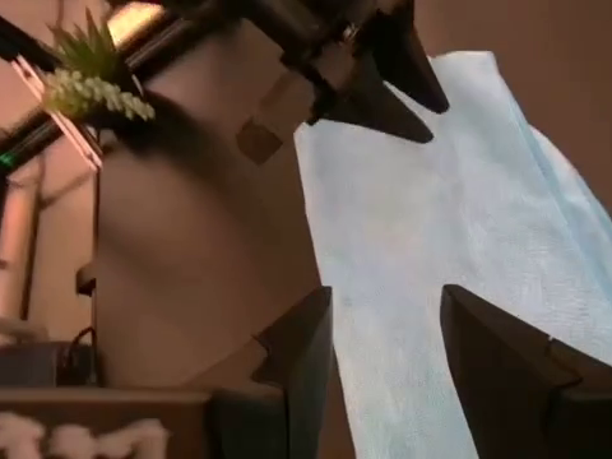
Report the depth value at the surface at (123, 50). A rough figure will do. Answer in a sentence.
Its depth is about 58 centimeters.
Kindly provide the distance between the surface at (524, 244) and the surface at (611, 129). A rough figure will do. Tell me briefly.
10 centimeters or so.
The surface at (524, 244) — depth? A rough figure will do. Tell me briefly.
26 centimeters from the camera.
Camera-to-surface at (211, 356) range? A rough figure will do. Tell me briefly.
Roughly 36 centimeters.
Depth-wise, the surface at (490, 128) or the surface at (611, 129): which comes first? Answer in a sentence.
It's the surface at (611, 129).
